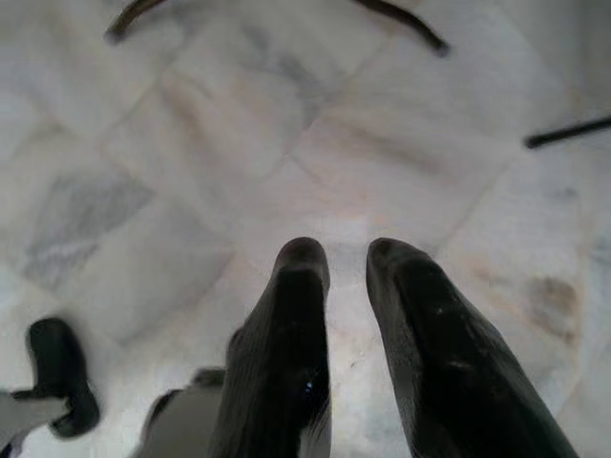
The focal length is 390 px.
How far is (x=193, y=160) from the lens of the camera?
67.9 centimetres

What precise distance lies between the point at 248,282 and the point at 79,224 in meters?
0.308

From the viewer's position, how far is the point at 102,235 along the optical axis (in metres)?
0.658

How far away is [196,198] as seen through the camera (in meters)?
0.670

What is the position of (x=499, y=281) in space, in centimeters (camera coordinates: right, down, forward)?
(34.1, 9.2, 67.5)

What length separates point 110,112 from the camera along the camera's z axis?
0.690 meters

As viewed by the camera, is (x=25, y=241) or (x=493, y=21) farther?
(x=493, y=21)

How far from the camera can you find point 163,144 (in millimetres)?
682

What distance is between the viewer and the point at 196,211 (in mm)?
668

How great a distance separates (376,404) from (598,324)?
41.7 centimetres

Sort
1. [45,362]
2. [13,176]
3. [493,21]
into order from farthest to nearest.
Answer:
[493,21] → [13,176] → [45,362]

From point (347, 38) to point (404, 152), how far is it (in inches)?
9.79

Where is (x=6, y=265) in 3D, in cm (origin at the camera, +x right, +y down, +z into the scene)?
(-50.5, 6.2, 64.7)

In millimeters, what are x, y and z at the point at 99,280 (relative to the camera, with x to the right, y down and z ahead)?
(-348, 87, 649)

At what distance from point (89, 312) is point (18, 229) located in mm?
190

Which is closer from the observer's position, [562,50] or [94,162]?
[94,162]

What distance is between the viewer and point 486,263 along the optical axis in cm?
67.7

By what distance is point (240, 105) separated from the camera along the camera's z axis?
2.284 feet

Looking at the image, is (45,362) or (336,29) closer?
(45,362)

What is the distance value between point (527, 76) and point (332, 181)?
53.9cm

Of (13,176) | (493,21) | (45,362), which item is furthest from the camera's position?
(493,21)

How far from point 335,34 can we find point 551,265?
582mm

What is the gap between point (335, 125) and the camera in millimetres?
697
